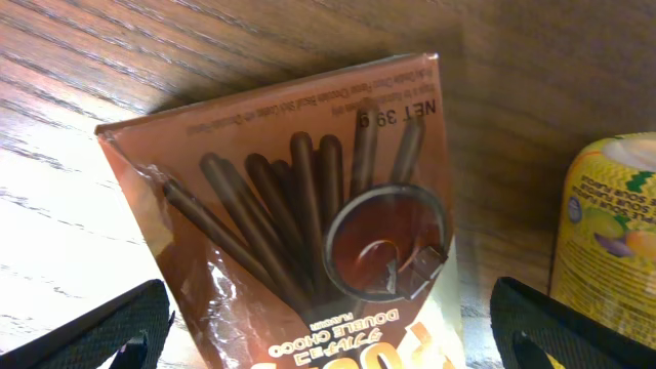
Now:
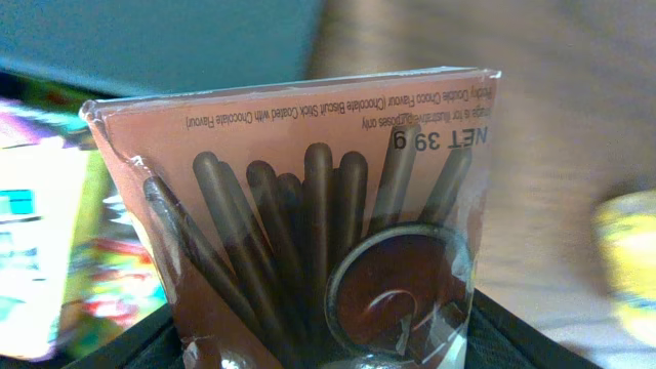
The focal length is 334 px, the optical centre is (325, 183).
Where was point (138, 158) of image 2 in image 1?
moved
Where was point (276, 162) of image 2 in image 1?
moved
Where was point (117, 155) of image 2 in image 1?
moved
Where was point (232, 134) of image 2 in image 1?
moved
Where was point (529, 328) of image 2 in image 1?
on the gripper
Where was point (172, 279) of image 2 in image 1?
moved
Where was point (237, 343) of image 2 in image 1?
moved
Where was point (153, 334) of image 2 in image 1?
on the gripper
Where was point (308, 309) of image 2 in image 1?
moved
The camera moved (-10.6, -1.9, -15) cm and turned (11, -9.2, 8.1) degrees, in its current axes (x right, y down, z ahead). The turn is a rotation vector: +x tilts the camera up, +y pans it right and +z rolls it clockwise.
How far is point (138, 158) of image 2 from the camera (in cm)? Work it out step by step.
In image 1: it moved, so can't triangulate
Depth ≈ 6.2 cm
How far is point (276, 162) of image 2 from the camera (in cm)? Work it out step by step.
In image 1: it moved, so can't triangulate
Depth ≈ 6.2 cm
